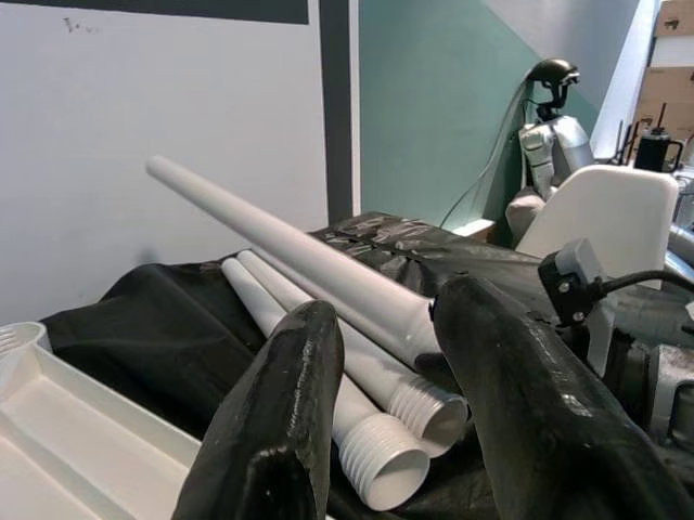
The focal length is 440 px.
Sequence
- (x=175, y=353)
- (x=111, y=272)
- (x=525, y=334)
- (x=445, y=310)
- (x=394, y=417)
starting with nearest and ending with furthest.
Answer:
1. (x=525, y=334)
2. (x=445, y=310)
3. (x=394, y=417)
4. (x=175, y=353)
5. (x=111, y=272)

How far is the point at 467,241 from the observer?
62.5 cm

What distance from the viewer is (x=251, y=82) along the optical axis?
60.0 cm

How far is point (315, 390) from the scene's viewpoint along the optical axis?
0.223 ft

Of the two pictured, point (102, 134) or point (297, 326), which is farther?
point (102, 134)

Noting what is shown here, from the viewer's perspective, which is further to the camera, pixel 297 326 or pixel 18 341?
pixel 18 341

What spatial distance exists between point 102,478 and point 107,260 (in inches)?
11.86

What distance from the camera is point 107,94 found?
18.64 inches

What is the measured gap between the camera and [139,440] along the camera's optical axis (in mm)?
275

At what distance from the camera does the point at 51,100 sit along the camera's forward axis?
0.44m

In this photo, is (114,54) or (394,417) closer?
(394,417)

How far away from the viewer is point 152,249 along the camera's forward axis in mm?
533

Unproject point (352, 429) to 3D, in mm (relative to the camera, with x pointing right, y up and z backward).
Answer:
(0, -102, -263)

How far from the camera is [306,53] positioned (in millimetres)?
663

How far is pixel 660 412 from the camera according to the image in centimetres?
24.8

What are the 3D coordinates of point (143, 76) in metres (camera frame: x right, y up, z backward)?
(-0.237, 0.207, -0.498)

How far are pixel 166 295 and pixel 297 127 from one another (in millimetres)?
337

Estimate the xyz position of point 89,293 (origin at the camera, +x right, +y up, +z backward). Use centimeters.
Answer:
(-29.2, -3.9, -48.7)

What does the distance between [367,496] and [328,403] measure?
0.19 metres

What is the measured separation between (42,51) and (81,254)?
0.667ft

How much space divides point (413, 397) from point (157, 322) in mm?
278

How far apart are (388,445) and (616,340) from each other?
0.491 ft

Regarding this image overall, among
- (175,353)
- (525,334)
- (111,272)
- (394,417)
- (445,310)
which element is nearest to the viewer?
(525,334)
